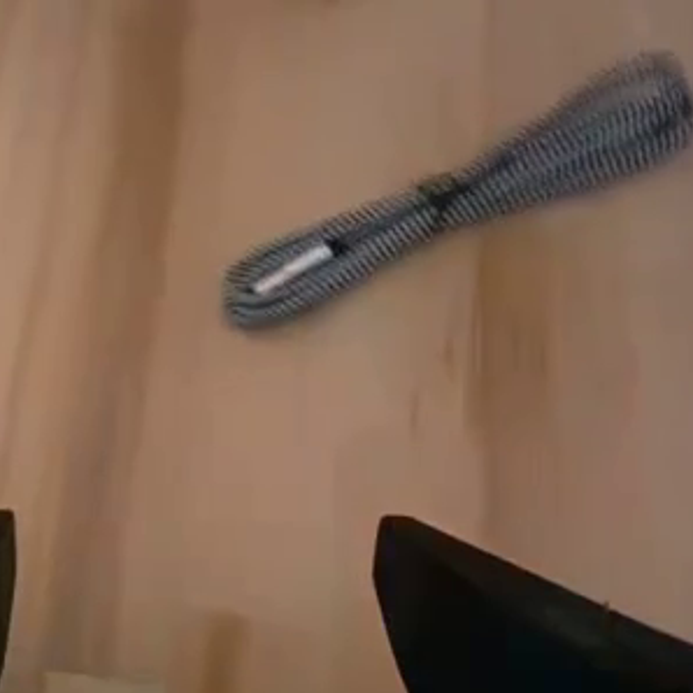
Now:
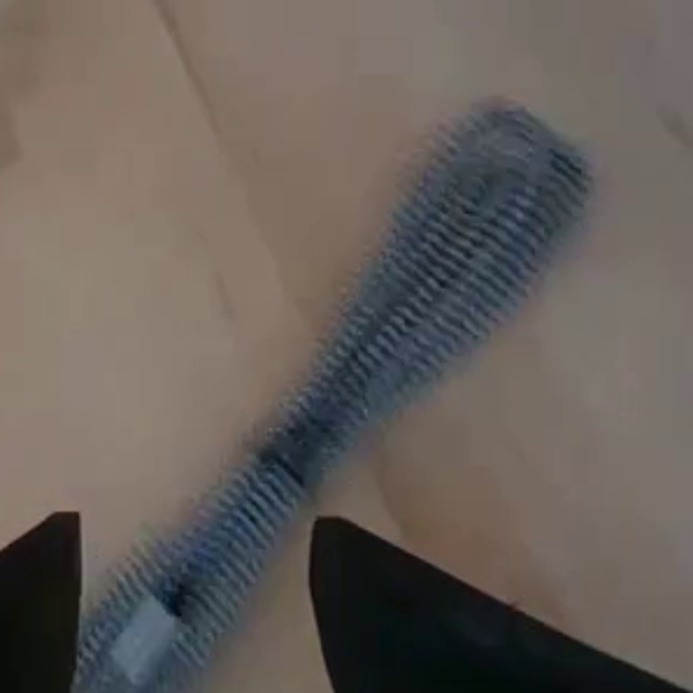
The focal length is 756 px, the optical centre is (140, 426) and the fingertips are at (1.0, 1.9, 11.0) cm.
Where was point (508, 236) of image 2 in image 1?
[635, 130]
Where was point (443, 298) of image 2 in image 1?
[584, 147]
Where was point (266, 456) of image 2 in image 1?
[427, 193]
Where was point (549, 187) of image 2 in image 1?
[672, 116]
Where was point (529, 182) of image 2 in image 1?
[660, 107]
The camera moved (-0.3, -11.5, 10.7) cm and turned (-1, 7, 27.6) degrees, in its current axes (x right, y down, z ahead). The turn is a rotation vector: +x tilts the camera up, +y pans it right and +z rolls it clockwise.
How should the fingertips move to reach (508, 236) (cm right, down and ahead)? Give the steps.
Same point in image 1: (635, 130)
Lens distortion: small
Without the rotation = (635, 130) rotated by (1, -7, -27.6) degrees = (337, -34)
Parallax in y = -34 - 236 = -270 px
Pixels from centre = -34 - 426 = -460 px
Depth = (focal length × move down - pixels from centre × move ahead) / parallax = (756 × (-11.5) - (-460) × 10.7) / (-270) = (-8694 - (-4922)) / (-270) = -3772 / (-270) = 14.0 cm
Right of the camera = (x - centre x) × depth / focal length = (508 - 140) × 14.0 / 756 = 6.8 cm
Down from the camera = (y - centre y) × depth / focal length = (236 - 426) × 14.0 / 756 = -3.5 cm
From the fingertips = (right, down, depth) - fingertips = (6.8, -3.5, 14.0) - (1.0, 1.9, 11.0) = (5.8, -5.4, 3.0) cm
Is that point where the fingertips would close? no
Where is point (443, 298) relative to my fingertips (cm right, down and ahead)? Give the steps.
Same point in image 1: (584, 147)
Lens distortion: small
Without the rotation = (584, 147) rotated by (1, -7, -27.6) degrees = (303, 0)
Parallax in y = 0 - 298 = -298 px
Pixels from centre = 0 - 426 = -426 px
Depth = (focal length × move down - pixels from centre × move ahead) / parallax = (756 × (-11.5) - (-426) × 10.7) / (-298) = (-8694 - (-4558.2)) / (-298) = -4135.8 / (-298) = 13.9 cm
Right of the camera = (x - centre x) × depth / focal length = (443 - 140) × 13.9 / 756 = 5.6 cm
Down from the camera = (y - centre y) × depth / focal length = (298 - 426) × 13.9 / 756 = -2.4 cm
From the fingertips = (right, down, depth) - fingertips = (5.6, -2.4, 13.9) - (1.0, 1.9, 11.0) = (4.6, -4.3, 2.9) cm
Is that point where the fingertips would close? no
